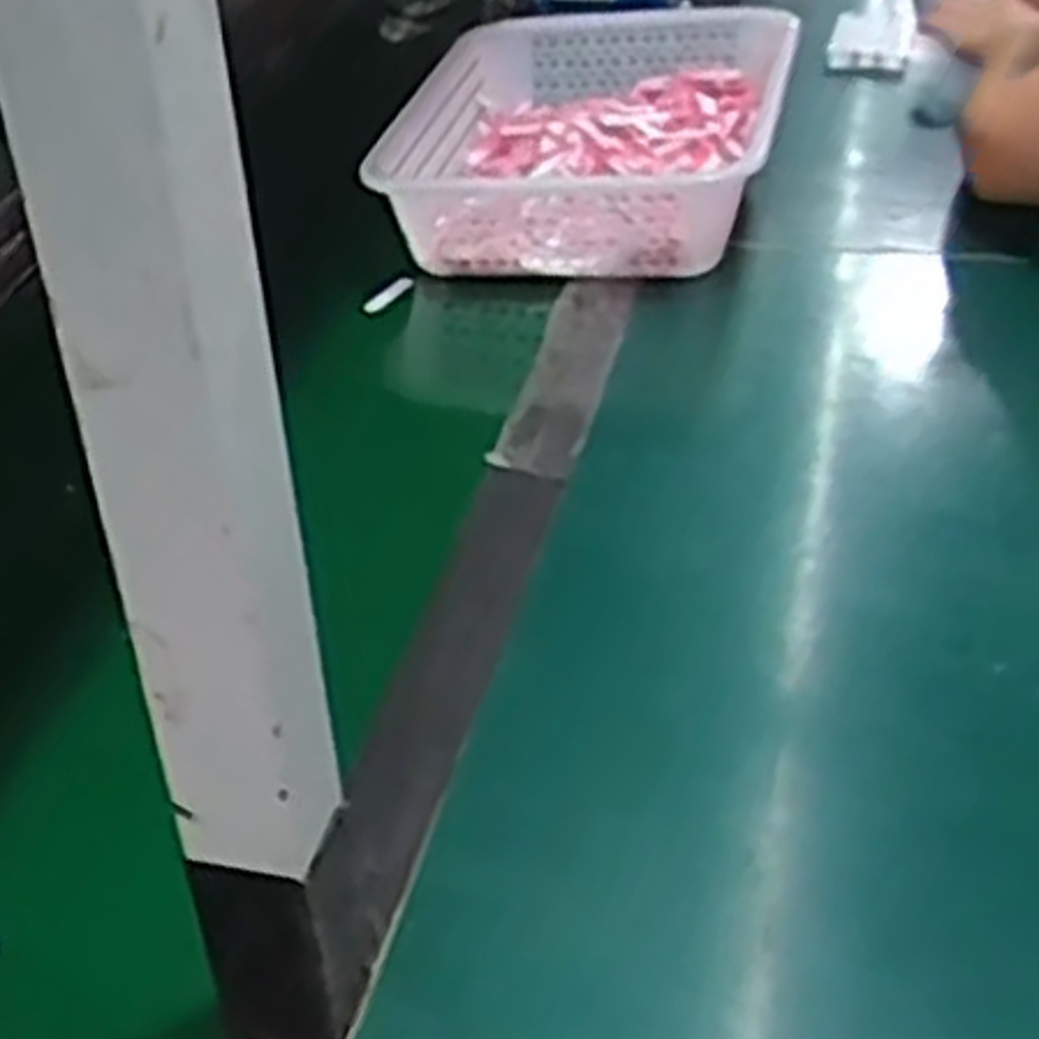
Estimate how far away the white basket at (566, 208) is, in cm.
112.5
